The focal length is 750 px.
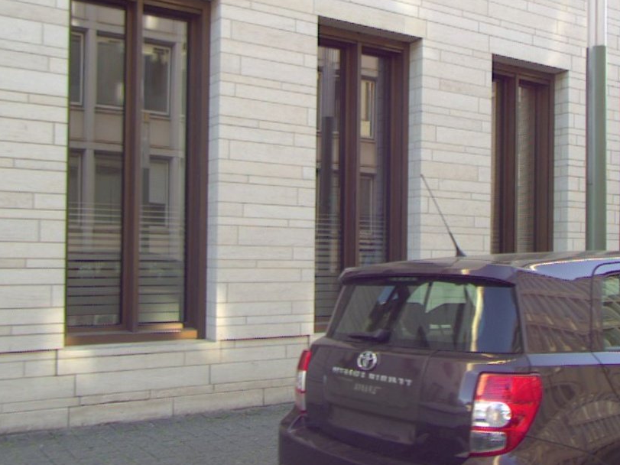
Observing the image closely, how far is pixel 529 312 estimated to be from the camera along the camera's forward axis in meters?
2.97

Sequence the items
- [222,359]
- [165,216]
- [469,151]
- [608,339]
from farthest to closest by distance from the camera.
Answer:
[469,151] > [165,216] > [222,359] > [608,339]

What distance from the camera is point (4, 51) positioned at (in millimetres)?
5820

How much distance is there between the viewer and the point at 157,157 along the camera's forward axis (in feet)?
26.5

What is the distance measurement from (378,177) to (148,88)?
2.72m

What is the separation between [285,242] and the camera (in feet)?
23.7

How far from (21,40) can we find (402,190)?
4165 mm

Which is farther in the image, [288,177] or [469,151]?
[469,151]

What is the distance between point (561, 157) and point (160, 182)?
4.96 metres

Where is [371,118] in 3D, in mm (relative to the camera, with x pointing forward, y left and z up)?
(9817, -808, 1430)

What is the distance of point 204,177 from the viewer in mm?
6920

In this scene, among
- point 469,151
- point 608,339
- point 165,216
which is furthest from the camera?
point 469,151

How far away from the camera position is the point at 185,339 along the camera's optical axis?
21.7ft

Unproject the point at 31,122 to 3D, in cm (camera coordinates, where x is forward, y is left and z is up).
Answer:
(593, 219, 83)

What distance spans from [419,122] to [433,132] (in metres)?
0.21

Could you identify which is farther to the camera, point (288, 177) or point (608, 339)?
point (288, 177)

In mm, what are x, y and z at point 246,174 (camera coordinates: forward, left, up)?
(6968, 585, 512)

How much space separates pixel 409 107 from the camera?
8204mm

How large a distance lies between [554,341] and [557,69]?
7281 mm

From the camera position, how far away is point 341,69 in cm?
803

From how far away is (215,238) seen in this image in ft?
22.4

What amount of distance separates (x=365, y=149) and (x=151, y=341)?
15.8 feet

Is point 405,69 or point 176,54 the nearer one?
point 176,54
